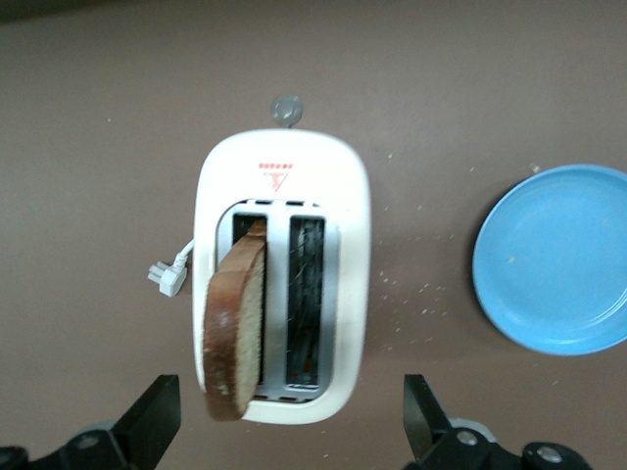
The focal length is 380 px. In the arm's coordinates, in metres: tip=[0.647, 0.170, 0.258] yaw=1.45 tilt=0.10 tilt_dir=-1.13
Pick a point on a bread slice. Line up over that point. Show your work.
Bread slice: pixel (233, 308)
Spot straight below the gripper: (316, 301)
Error right in the picture ≈ -0.039 m
Error up in the picture ≈ 0.019 m
Picture right, in the arm's axes = (cos(yaw), sin(yaw)) = (cos(1.45), sin(1.45)) = (0.121, 0.993)
Picture up, in the arm's axes = (-sin(yaw), cos(yaw)) = (-0.993, 0.121)
Move = error right * picture right + error up * picture up = -0.039 * (0.121, 0.993) + 0.019 * (-0.993, 0.121) = (-0.024, -0.036) m
Goal = tip + move = (0.647, 0.170) + (-0.024, -0.036) = (0.623, 0.134) m
Distance to move = sqrt((-0.024)^2 + (-0.036)^2) = 0.043 m
Lined up to begin with (within 0.02 m)? 0.043 >= 0.02, so no
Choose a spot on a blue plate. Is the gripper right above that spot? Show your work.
Blue plate: pixel (550, 259)
Spot straight below the gripper: (316, 301)
Error right in the picture ≈ 0.240 m
Error up in the picture ≈ 0.000 m
Picture right, in the arm's axes = (cos(yaw), sin(yaw)) = (cos(1.45), sin(1.45)) = (0.121, 0.993)
Picture up, in the arm's axes = (-sin(yaw), cos(yaw)) = (-0.993, 0.121)
Move = error right * picture right + error up * picture up = 0.240 * (0.121, 0.993) + 0.000 * (-0.993, 0.121) = (0.029, 0.238) m
Goal = tip + move = (0.647, 0.170) + (0.029, 0.238) = (0.676, 0.408) m
Distance to move = sqrt(0.029^2 + 0.238^2) = 0.240 m
Lined up (within 0.02 m)? 0.240 >= 0.02, so no
